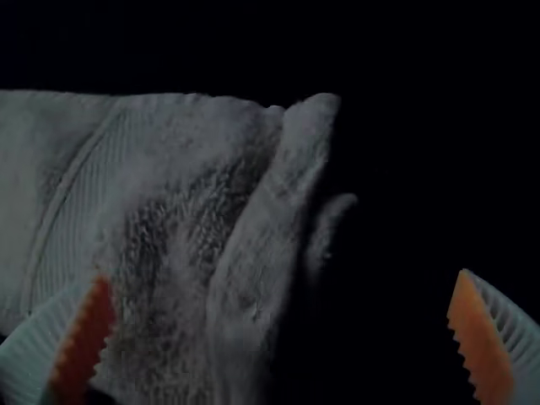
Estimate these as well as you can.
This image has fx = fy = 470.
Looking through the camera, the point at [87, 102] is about 0.182 metres away.
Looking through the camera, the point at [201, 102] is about 0.165 metres away.
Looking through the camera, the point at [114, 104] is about 0.178 metres away.
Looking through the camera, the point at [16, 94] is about 0.192 metres away.
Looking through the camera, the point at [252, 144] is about 0.153 metres away.
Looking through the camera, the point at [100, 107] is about 0.179 metres away.
